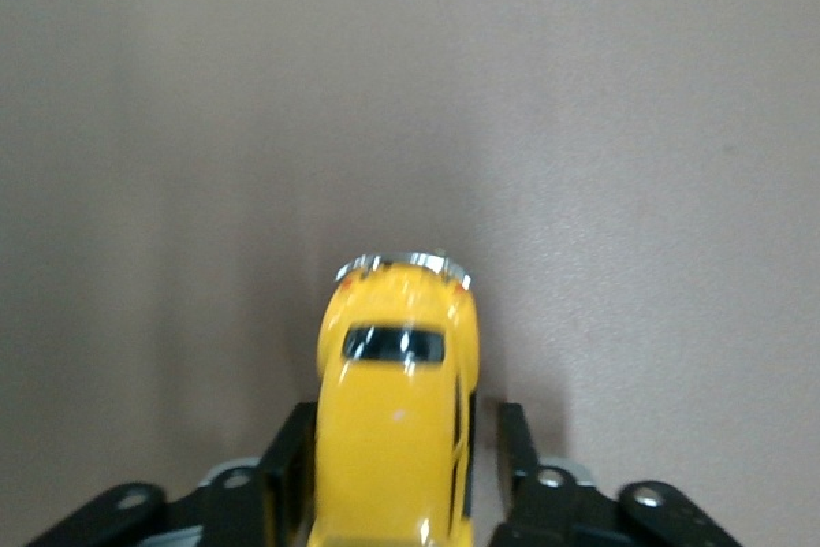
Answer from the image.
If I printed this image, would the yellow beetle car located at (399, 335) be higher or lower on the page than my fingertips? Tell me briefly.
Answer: In the image, the yellow beetle car located at (399, 335) appears higher than the fingertips.
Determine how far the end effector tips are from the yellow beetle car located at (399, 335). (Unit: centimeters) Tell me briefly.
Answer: The yellow beetle car located at (399, 335) lies roughly 5.8 cm from the fingertips.
